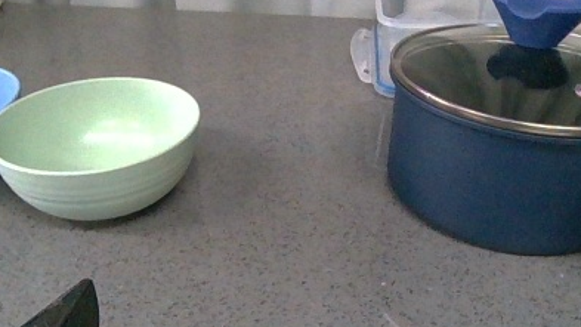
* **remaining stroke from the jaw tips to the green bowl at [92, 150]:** 0.310m
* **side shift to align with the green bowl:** left 0.150m
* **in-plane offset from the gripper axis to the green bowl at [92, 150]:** left 0.150m, down 0.142m
